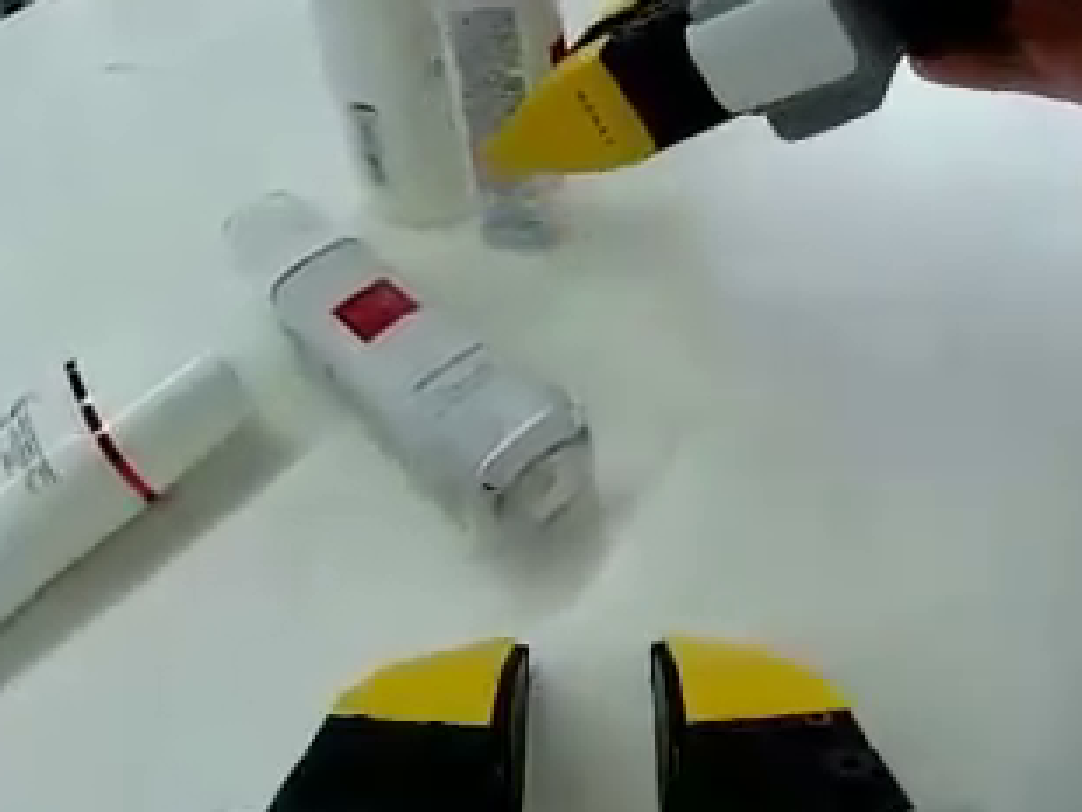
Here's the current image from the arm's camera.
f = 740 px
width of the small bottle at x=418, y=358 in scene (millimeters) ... 29
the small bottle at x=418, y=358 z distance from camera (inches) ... 5.6
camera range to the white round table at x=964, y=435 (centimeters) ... 15.2
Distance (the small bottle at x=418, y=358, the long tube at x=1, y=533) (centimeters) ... 10.2
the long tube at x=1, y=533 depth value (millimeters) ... 116
